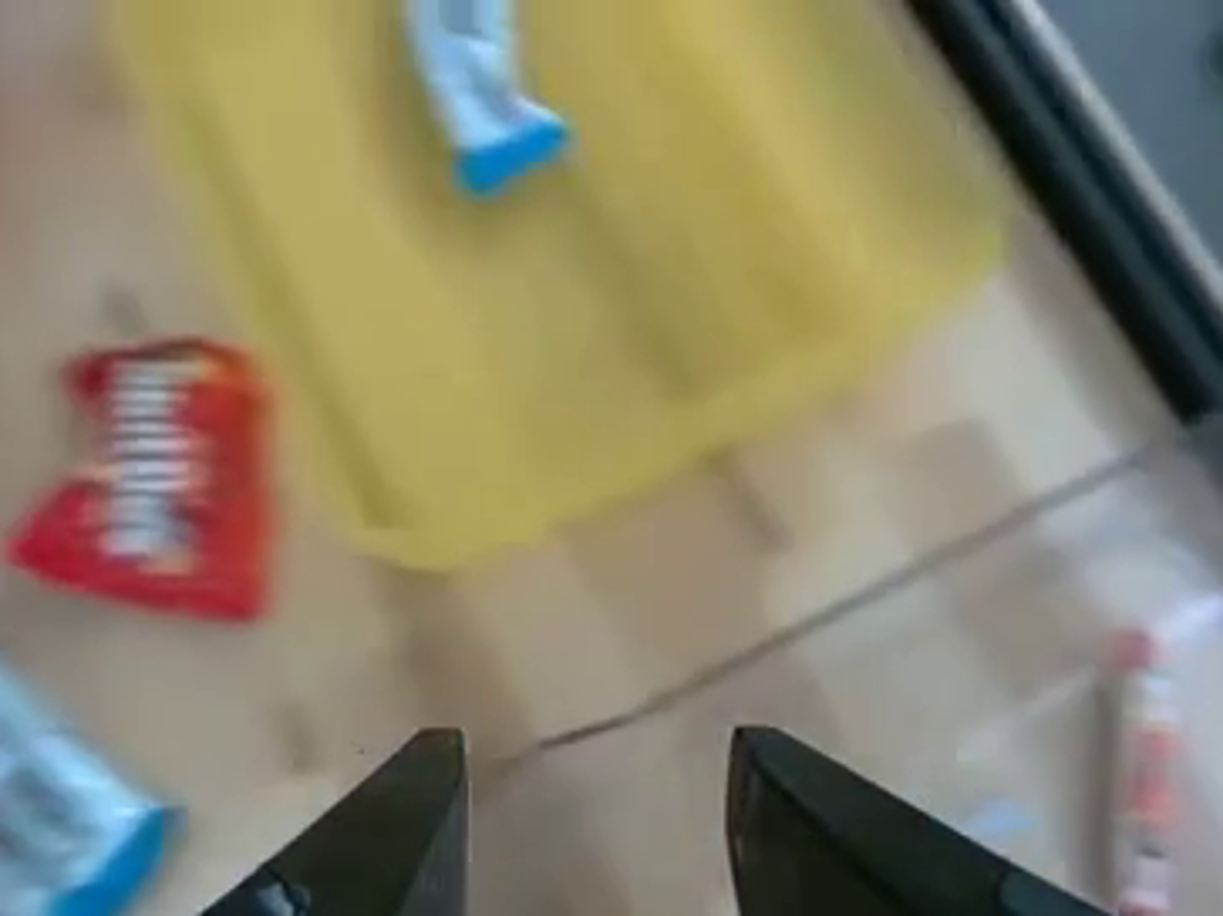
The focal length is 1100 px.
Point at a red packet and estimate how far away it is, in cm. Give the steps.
Pixel: (146, 533)
Opposite edges: (133, 600), (167, 343)
Apparent span = √((167 − 133)² + (600 − 343)²) = 259 px
True span ≈ 7.5 cm
Depth = focal length × true span ÷ apparent span = 1100 × 7.5 ÷ 259 = 31.9 cm
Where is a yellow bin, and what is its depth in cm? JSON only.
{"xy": [530, 341], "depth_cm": 33.4}
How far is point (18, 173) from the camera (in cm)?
34.6
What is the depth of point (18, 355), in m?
0.331
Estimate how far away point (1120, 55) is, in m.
0.366
